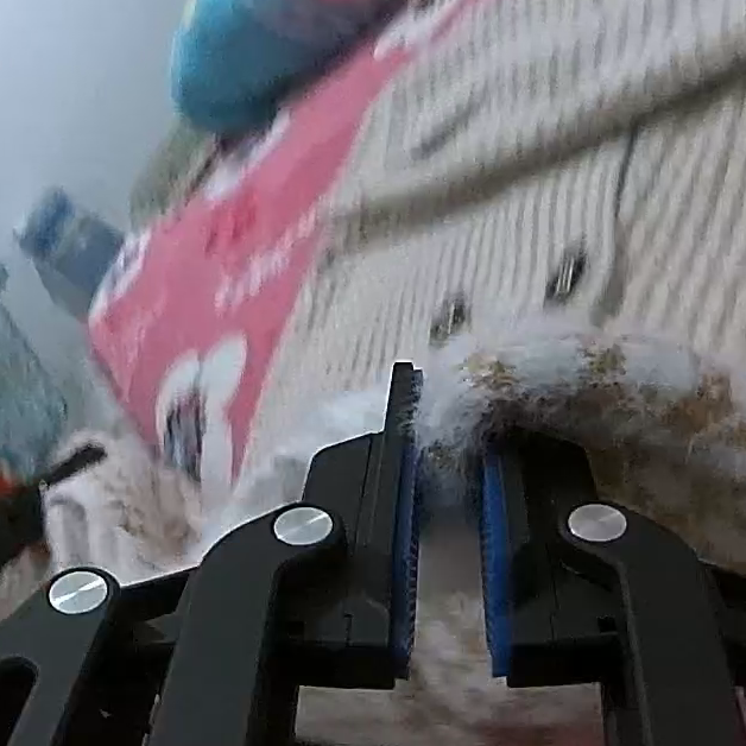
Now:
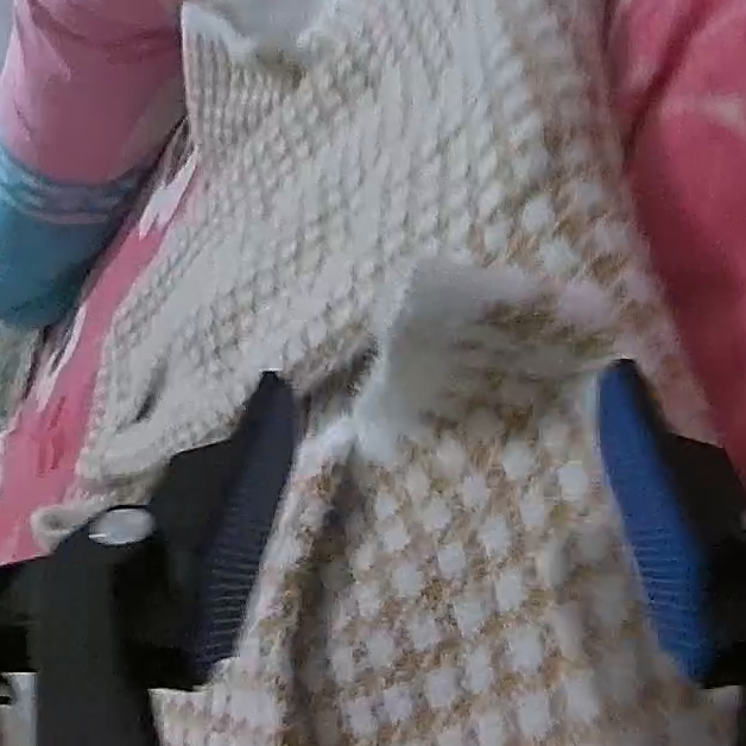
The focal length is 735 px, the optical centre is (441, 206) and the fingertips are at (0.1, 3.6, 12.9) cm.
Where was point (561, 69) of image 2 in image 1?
out of view
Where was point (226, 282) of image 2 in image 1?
[560, 38]
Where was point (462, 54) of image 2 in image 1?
out of view
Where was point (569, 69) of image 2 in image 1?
out of view
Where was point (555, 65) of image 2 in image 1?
out of view
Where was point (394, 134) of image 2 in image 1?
out of view
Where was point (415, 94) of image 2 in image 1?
out of view
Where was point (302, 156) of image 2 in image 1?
out of view
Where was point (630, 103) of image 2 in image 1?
out of view
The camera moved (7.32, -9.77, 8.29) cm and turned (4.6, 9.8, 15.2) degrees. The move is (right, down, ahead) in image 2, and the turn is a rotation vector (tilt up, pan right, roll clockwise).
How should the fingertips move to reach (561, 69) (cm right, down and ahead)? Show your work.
In image 1: out of view, so can't triangulate
Estimated depth ≈ 18.0 cm
Right of the camera = (x - centre x) × depth / focal length = (561 - 441) × 18.0 / 735 = 2.9 cm
Down from the camera = (y - centre y) × depth / focal length = (69 - 206) × 18.0 / 735 = -3.4 cm
From the fingertips = (right, down, depth) - fingertips = (2.9, -3.4, 18.0) - (0.1, 3.6, 12.9) = (2.8, -7.0, 5.1) cm
Between the fingers? no
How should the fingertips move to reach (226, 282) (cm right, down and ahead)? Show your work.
In image 1: (560, 38)
Lens distortion: small
With the camera's turn undone = (560, 38) rotated by (-4.6, -9.8, -15.2) degrees = (395, 91)
Parallax in y = 91 - 282 = -191 px
Pixels from centre = 91 - 206 = -115 px
Depth = (focal length × move down - pixels from centre × move ahead) / parallax = (735 × (-9.77) - (-115) × 8.29) / (-191) = (-7180.95 - (-953.35)) / (-191) = -6227.6 / (-191) = 32.6 cm
Right of the camera ≈ -9.9 cm
Down from the camera ≈ 3.5 cm
From the fingertips = (right, down, depth) - fingertips = (-9.9, 3.5, 32.6) - (0.1, 3.6, 12.9) = (-10.0, -0.1, 19.7) cm
Between the fingers? no
